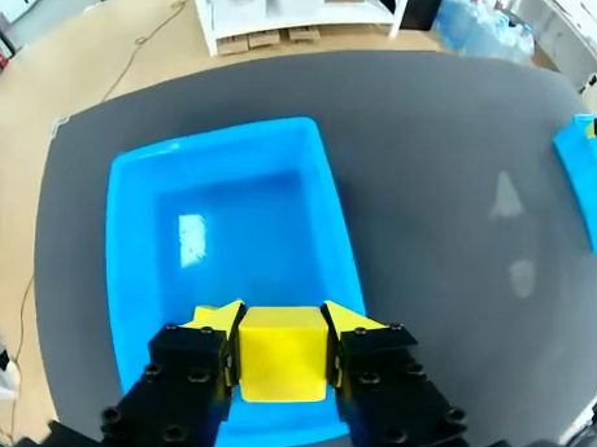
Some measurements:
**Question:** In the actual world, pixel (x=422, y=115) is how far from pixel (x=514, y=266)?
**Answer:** 216 mm

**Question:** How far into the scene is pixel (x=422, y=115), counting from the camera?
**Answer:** 295 mm

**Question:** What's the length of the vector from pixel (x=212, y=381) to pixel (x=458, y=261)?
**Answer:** 258 mm

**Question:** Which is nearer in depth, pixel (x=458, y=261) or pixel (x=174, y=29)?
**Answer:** pixel (x=458, y=261)

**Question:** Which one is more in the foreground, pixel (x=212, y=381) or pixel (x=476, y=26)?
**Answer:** pixel (x=212, y=381)

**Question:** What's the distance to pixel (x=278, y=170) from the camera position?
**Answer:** 251 mm

